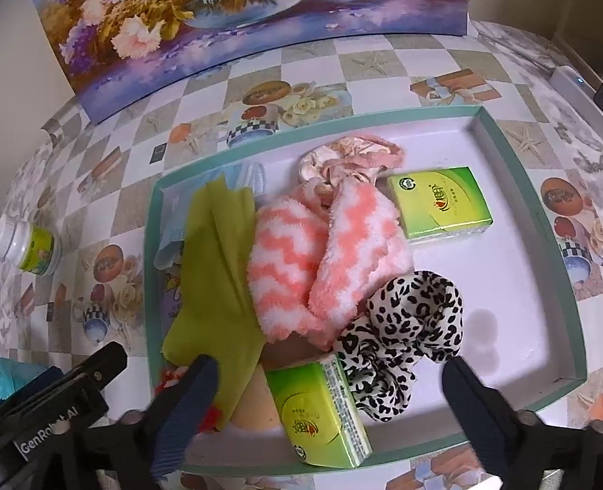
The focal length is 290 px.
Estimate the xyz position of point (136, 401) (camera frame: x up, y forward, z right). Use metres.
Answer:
(-0.130, 0.193, -0.148)

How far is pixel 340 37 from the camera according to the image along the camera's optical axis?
301mm

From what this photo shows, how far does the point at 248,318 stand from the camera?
6.29 inches

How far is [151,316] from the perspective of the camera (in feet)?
0.618

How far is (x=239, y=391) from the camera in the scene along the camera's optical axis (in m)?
0.154

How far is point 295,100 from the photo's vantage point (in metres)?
0.265

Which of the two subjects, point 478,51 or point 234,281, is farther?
point 478,51

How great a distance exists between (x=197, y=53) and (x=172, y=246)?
0.305 metres

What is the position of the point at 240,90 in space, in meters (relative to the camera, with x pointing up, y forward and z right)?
(0.179, 0.293, -0.073)

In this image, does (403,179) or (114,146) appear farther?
(114,146)

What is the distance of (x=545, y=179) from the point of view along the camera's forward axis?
0.185 m

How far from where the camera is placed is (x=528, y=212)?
0.164 meters

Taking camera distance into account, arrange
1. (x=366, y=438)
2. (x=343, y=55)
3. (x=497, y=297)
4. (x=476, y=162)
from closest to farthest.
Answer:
(x=366, y=438), (x=497, y=297), (x=476, y=162), (x=343, y=55)

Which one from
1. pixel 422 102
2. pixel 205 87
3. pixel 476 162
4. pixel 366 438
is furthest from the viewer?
pixel 205 87

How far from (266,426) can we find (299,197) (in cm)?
14.5

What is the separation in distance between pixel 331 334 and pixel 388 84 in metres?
0.246

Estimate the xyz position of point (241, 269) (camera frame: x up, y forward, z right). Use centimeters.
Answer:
(-1.3, 15.8, -3.3)

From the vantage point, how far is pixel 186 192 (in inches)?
8.42

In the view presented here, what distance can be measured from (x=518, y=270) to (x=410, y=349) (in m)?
0.106

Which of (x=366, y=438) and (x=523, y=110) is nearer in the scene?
(x=366, y=438)

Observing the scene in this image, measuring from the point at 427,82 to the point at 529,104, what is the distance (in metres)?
0.123

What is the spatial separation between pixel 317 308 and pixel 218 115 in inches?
9.71

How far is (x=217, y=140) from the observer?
0.268 meters
